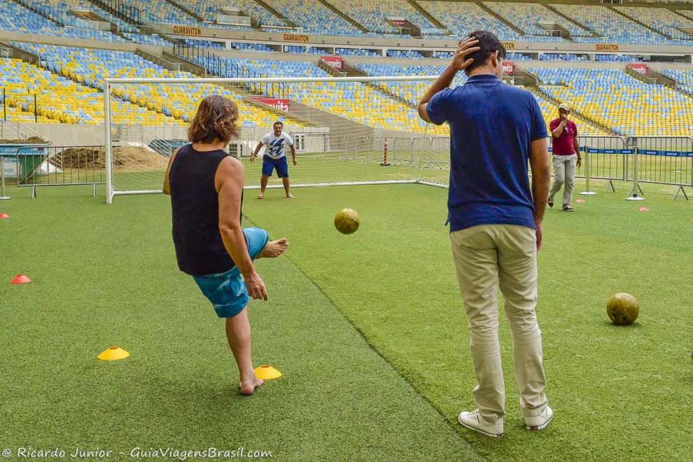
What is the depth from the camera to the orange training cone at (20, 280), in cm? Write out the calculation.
Opposite edges: (10, 281), (31, 280)
Actual span parallel to the image plane ≈ 21.3 cm
Span in the image = √((31 - 10)² + (281 - 280)²) = 21 px
Focal length ≈ 740 px
Depth = focal length · actual span / span in the image = 740 · 21.3 / 21 = 750.6 cm
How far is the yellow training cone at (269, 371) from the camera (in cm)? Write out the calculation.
Opposite edges: (255, 374), (281, 372)
Actual span parallel to the image plane ≈ 15.9 cm
Span in the image = √((281 - 255)² + (374 - 372)²) = 26 px
Depth = focal length · actual span / span in the image = 740 · 15.9 / 26 = 452.5 cm
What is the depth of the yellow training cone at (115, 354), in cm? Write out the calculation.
Opposite edges: (97, 356), (129, 354)
Actual span parallel to the image plane ≈ 21.9 cm
Span in the image = √((129 - 97)² + (356 - 354)²) = 32 px
Depth = focal length · actual span / span in the image = 740 · 21.9 / 32 = 506.4 cm
